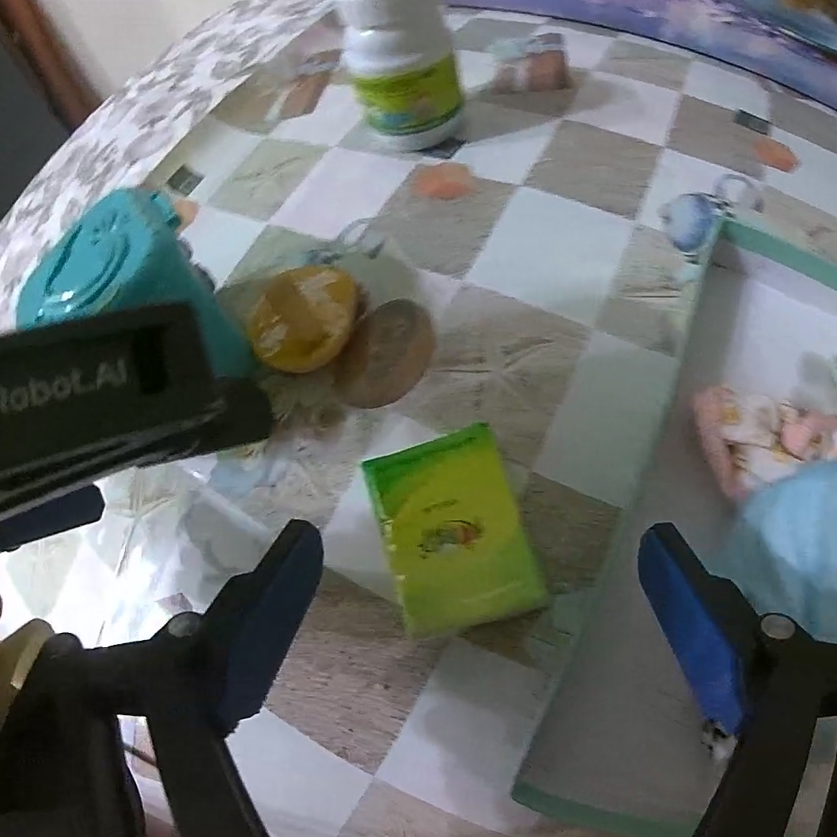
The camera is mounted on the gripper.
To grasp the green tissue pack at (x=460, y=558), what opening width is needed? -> A grasp on the green tissue pack at (x=460, y=558) requires a jaw opening of about 4 centimeters.
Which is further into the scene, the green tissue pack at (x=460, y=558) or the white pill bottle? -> Of the green tissue pack at (x=460, y=558) and the white pill bottle, the camera is farther from the white pill bottle.
